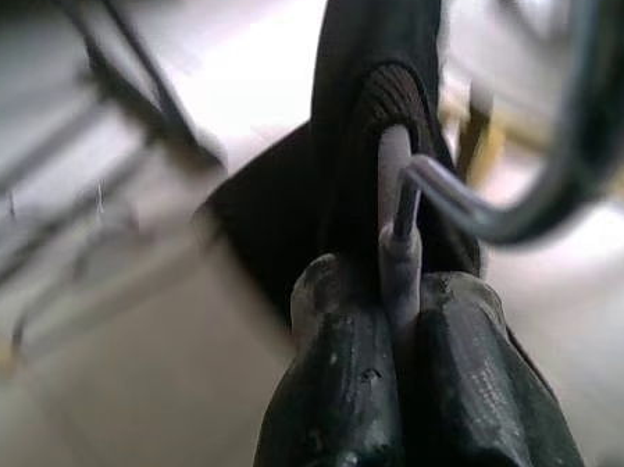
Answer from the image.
Which is the more distant of the surface at <389, 260> and the surface at <89, 209>?
surface at <89, 209>

What depth does the camera see the surface at <32, 412> at? [cm] Roughly is fine.
85

What distance is the surface at <22, 456> from the camera at? [cm] Roughly is fine.
84

The surface at <206, 141> — depth? [cm] Roughly is fine.
90

